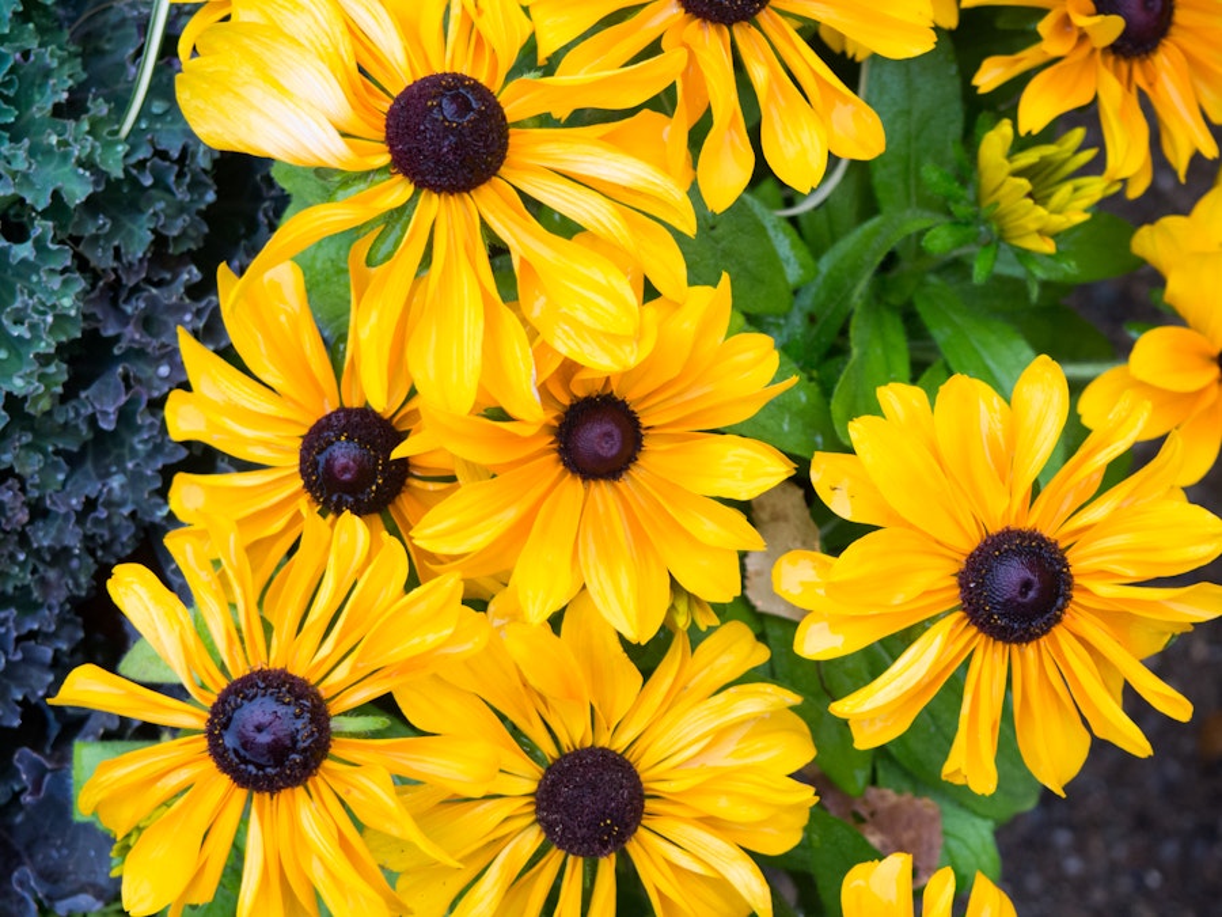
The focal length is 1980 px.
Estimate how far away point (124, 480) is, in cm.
41.0
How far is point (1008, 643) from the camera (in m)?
0.347
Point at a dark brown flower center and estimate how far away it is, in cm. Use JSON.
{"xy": [447, 133], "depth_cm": 31.7}
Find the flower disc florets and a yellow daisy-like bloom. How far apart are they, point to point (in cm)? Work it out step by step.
Flower disc florets: pixel (269, 730), depth ≈ 32.6 cm
Yellow daisy-like bloom: pixel (619, 474), depth ≈ 34.6 cm
Difference across the image ≈ 7.1 cm
Depth difference = 34.6 - 32.6 = 2.0 cm
Straight-line distance = sqrt(difference across the image^2 + depth difference^2) = sqrt(7.1^2 + 2.0^2) = 7.4 cm
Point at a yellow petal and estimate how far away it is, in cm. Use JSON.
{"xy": [1046, 719], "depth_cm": 35.0}
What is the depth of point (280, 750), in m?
0.325
